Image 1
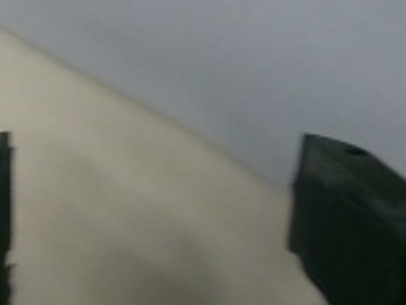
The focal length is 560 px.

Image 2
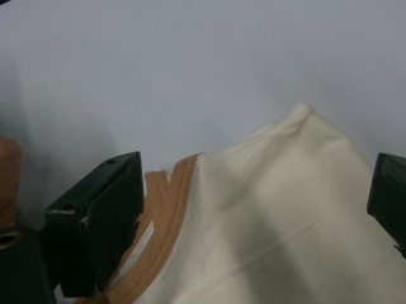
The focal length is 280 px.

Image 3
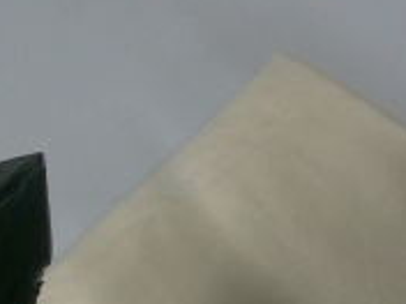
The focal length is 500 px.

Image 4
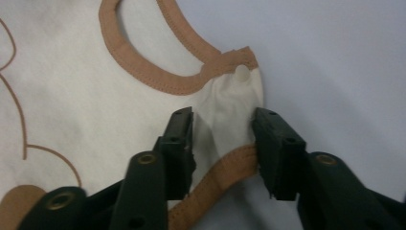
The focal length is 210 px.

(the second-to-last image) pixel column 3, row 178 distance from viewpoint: 8 cm
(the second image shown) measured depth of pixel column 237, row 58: 19 cm
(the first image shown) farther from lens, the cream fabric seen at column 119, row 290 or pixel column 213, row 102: pixel column 213, row 102
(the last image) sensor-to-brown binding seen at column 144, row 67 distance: 12 cm
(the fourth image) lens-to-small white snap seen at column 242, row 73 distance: 10 cm
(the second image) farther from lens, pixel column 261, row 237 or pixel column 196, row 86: pixel column 196, row 86
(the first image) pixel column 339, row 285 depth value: 9 cm
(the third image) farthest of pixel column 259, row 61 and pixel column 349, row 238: pixel column 259, row 61
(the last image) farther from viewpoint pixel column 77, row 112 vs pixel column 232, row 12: pixel column 232, row 12
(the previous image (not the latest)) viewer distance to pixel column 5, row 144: 21 cm
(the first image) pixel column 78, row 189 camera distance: 15 cm
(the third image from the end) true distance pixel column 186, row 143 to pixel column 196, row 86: 4 cm
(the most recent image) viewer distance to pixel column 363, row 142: 11 cm
